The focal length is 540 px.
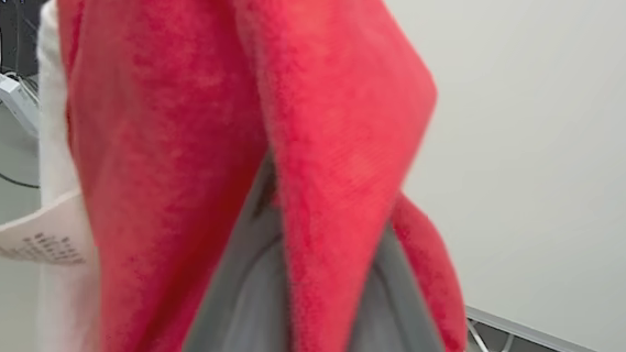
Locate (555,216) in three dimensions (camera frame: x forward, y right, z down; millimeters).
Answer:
(658, 291, 48)

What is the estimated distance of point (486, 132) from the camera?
2.153 feet

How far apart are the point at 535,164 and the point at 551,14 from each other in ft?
0.59

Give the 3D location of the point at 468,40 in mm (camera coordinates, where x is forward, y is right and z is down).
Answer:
(617, 181, -159)

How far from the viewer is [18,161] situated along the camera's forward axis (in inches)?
51.91

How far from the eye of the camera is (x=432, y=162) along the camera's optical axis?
27.97 inches

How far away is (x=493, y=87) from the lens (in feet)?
2.06

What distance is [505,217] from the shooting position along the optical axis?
0.69 metres

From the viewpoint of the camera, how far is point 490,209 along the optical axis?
2.296 feet

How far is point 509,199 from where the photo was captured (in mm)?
679

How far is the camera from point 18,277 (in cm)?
93.9

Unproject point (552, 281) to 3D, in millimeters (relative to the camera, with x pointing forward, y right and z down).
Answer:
(698, 303, 132)

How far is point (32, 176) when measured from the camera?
1.24 metres
